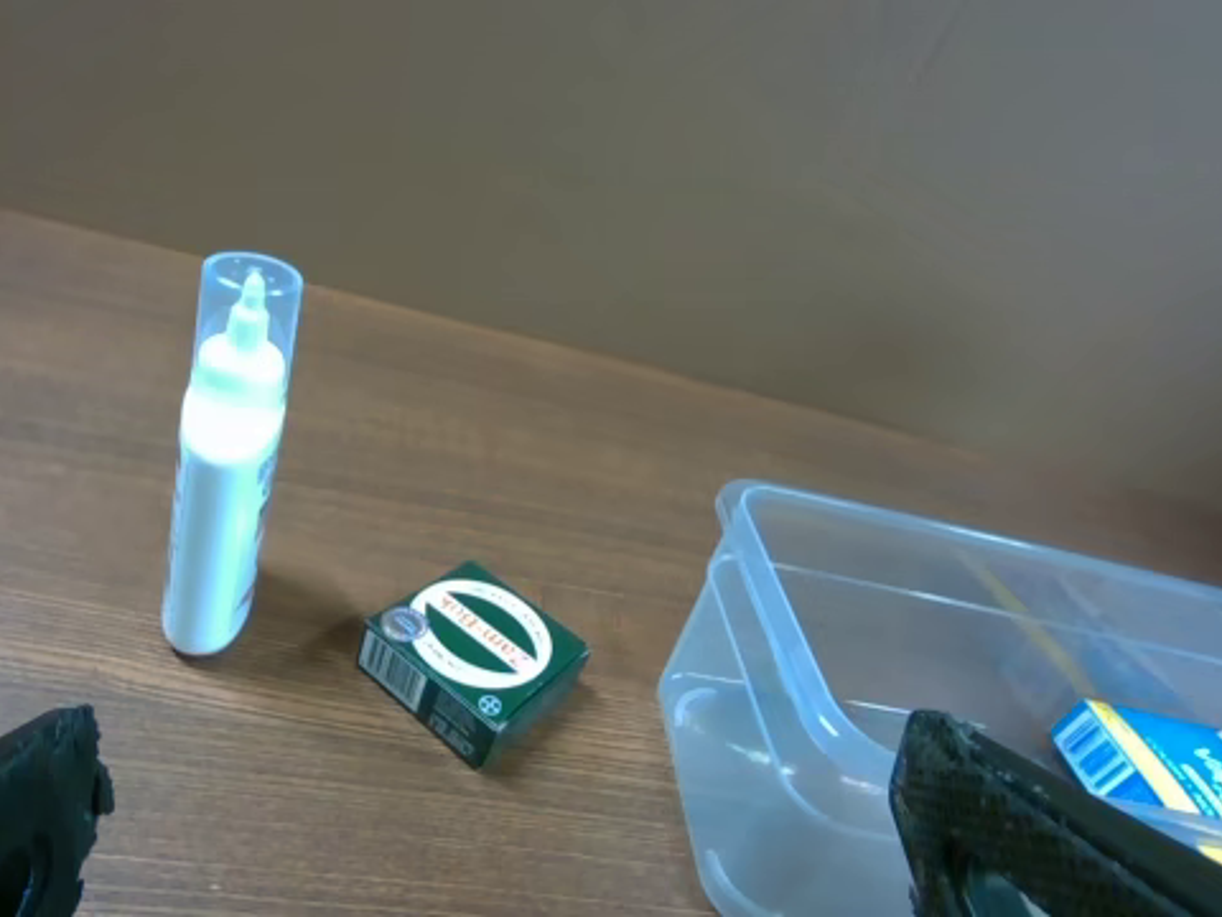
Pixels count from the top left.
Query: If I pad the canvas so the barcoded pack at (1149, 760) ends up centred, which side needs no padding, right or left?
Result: left
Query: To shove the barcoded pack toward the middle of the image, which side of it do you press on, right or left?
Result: right
